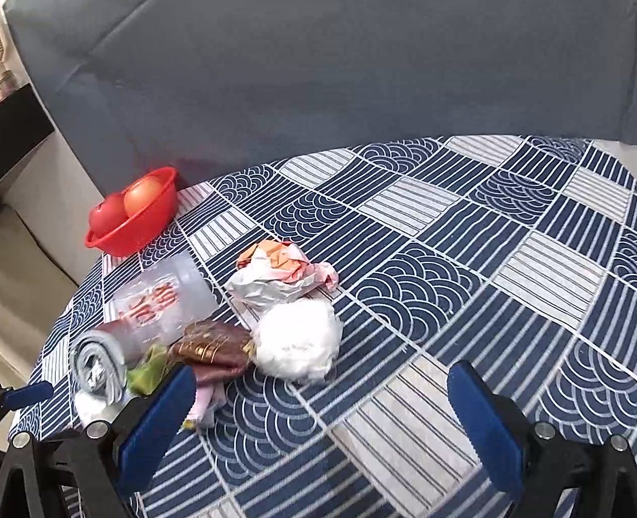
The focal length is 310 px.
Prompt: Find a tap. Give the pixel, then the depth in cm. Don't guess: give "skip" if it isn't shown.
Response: skip

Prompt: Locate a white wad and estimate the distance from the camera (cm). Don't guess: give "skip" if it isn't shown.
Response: x=298, y=339, 19.6 centimetres

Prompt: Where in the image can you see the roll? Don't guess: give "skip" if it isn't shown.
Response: x=100, y=364

